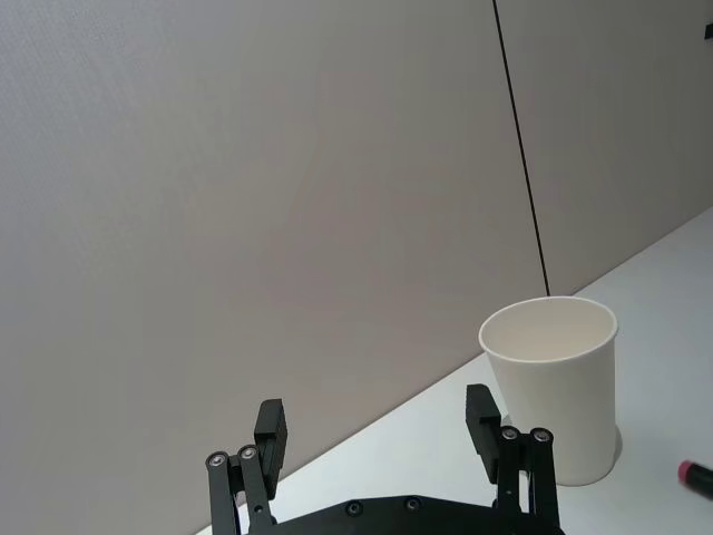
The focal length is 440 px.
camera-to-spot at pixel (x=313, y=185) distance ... 378 mm
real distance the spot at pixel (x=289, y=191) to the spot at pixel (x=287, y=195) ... 4 mm
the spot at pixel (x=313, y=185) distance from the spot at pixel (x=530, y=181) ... 268 mm
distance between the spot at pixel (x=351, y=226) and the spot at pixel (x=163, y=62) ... 194 mm
